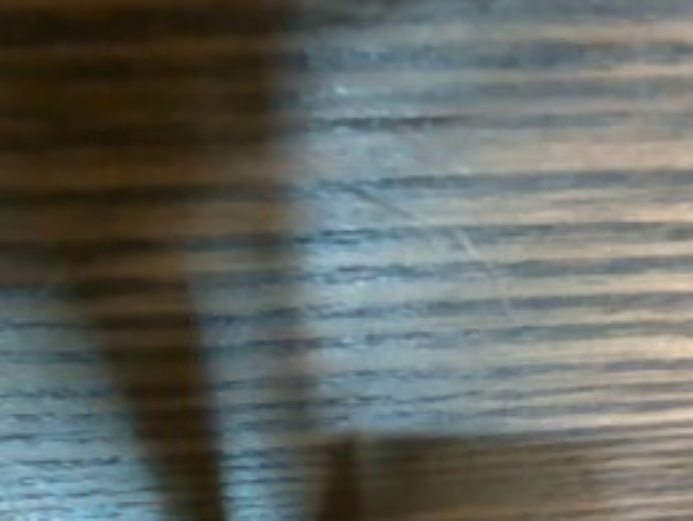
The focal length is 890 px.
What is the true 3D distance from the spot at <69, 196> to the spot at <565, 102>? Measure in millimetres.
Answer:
Approximately 36 millimeters.
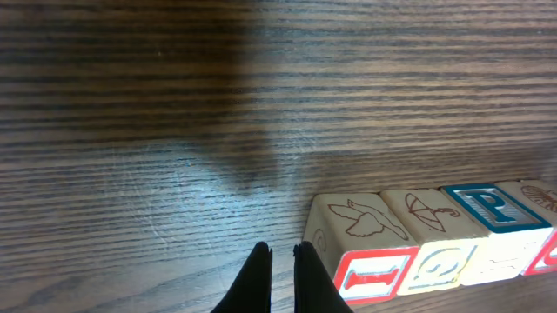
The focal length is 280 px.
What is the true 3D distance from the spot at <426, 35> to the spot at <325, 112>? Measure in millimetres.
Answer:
Approximately 40 millimeters.
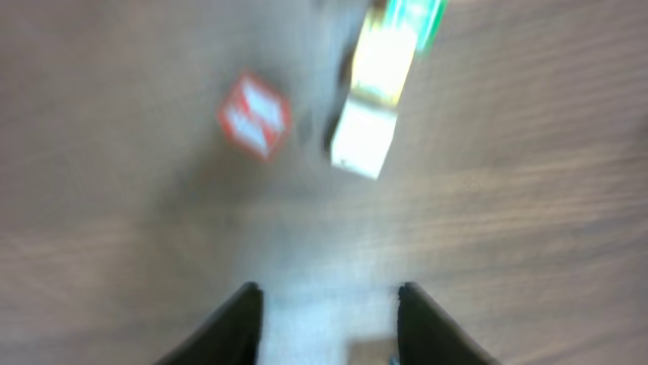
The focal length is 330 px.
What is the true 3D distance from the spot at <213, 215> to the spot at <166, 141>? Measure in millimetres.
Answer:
Approximately 53 millimeters.
